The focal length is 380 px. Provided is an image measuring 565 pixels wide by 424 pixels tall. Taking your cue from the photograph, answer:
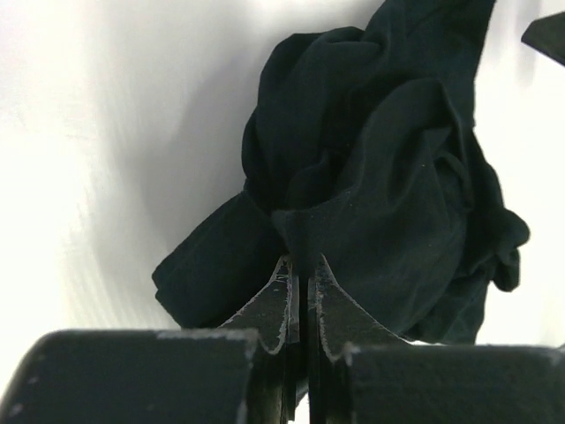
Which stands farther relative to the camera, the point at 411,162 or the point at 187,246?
the point at 411,162

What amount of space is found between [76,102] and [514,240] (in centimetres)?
29.4

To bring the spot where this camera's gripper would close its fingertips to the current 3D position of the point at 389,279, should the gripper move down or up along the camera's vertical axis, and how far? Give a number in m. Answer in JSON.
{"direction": "down", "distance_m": 0.025}

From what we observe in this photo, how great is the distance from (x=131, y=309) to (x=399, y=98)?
0.205 metres

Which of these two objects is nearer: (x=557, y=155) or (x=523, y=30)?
(x=523, y=30)

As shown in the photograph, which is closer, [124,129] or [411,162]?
[124,129]

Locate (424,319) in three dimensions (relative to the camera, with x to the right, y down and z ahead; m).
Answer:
(0.109, 0.083, 0.286)

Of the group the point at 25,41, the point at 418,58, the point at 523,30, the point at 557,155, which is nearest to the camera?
the point at 25,41

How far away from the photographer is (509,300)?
0.390 meters

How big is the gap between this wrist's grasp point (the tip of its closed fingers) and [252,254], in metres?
0.060

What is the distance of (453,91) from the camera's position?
0.852 feet

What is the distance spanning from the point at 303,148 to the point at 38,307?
0.166 meters

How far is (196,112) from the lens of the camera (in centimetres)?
21.9

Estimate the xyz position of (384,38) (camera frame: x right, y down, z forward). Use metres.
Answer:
(0.064, -0.108, 0.233)

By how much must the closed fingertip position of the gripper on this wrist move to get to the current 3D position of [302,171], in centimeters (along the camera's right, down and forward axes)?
(0.3, -4.2, 7.2)

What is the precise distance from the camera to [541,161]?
361 millimetres

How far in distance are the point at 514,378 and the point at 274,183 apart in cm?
19.6

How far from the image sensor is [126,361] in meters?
0.034

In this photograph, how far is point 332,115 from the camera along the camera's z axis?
22.6 cm

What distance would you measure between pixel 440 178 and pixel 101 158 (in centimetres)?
21.3

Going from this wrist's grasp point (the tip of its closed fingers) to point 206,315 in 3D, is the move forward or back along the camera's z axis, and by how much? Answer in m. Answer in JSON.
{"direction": "forward", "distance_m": 0.056}

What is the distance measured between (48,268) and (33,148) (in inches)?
2.44

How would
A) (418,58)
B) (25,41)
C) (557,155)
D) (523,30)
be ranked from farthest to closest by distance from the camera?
(557,155), (523,30), (418,58), (25,41)

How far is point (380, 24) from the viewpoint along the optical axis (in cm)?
23.4

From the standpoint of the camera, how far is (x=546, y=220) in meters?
0.386

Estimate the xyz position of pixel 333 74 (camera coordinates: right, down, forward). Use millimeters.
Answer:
(30, -80, 222)

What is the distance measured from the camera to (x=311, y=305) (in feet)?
0.300
